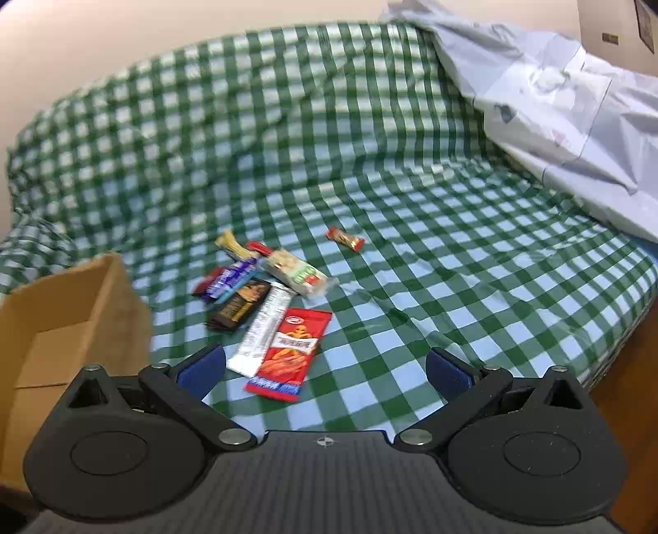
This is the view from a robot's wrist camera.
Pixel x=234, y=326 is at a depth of 0.40m.
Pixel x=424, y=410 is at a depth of 0.28m.
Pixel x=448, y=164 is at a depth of 0.74m.
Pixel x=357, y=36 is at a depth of 0.61m.
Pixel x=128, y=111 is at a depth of 0.53m.
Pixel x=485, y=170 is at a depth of 0.71m.
